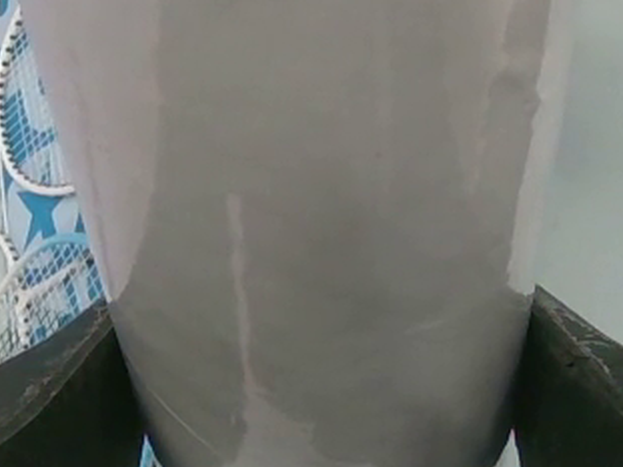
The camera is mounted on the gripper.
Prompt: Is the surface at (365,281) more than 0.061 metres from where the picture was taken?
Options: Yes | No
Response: Yes

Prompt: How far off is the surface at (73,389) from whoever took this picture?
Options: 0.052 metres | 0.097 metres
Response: 0.097 metres

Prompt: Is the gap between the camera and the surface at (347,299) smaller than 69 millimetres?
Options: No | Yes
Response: No

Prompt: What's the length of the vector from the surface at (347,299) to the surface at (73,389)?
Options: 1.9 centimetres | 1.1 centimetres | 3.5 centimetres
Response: 3.5 centimetres

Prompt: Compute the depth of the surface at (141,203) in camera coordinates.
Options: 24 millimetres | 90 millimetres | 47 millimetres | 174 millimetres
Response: 90 millimetres

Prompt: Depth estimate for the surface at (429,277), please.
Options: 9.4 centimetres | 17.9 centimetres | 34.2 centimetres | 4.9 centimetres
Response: 9.4 centimetres

